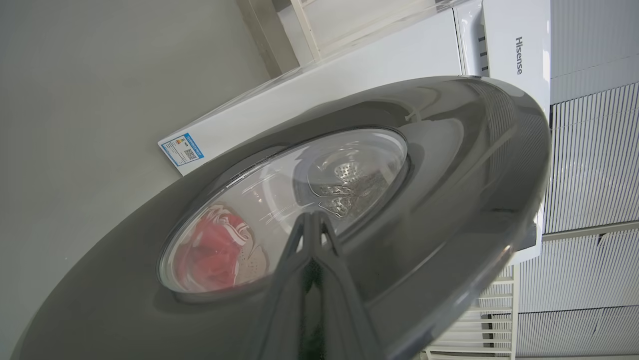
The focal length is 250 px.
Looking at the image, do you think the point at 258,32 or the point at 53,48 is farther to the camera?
the point at 258,32

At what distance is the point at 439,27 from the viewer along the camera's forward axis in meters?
0.331

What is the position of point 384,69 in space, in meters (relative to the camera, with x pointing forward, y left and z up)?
(0.376, -0.103, 0.164)

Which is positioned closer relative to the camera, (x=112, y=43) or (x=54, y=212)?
(x=54, y=212)

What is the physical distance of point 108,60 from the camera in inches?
19.93

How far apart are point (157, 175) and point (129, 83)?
217 mm

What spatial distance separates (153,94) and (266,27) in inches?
22.48

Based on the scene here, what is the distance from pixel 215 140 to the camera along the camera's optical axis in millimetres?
513

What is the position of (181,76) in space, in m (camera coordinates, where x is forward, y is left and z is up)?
(0.667, 0.375, 0.274)

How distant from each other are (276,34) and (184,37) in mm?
419

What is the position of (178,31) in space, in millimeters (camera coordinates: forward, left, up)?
(681, 395, 409)

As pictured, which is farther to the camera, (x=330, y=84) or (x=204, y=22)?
(x=204, y=22)

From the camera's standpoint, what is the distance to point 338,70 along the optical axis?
1.281 feet

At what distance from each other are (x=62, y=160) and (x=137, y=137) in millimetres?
145

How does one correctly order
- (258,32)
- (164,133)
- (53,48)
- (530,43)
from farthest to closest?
(258,32) → (164,133) → (53,48) → (530,43)

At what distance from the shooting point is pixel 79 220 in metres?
0.426

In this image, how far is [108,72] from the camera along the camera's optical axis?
0.502 metres

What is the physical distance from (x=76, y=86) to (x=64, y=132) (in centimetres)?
9.7

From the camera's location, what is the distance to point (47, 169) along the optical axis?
0.395m

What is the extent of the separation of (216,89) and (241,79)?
0.448 feet

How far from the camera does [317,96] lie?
1.373 ft

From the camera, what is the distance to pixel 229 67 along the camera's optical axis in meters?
0.856

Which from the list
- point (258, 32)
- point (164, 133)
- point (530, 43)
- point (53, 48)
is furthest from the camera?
point (258, 32)
